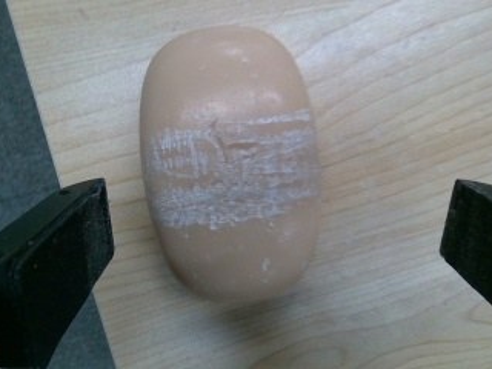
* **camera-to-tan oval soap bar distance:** 10.0 centimetres
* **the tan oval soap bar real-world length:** 8.8 centimetres
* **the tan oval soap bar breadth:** 5.5 centimetres
